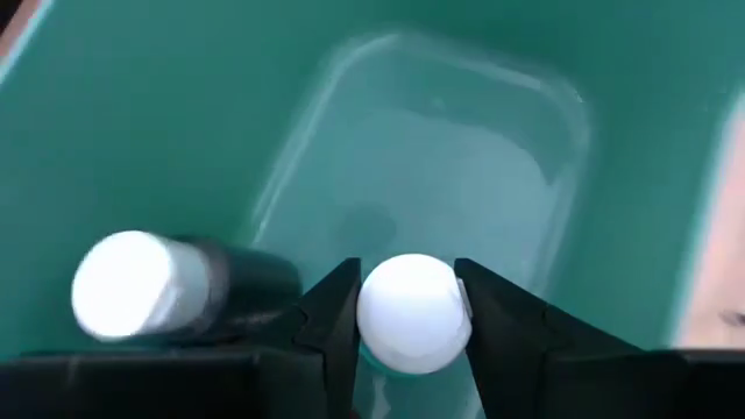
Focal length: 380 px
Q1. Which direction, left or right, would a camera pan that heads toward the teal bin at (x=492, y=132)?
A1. Right

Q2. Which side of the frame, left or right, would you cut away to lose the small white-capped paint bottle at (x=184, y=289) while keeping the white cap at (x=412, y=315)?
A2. Left

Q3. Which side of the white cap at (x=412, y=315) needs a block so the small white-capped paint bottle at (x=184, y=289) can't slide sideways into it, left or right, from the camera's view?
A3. Left

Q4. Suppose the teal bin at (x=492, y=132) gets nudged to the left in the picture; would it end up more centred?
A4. Yes

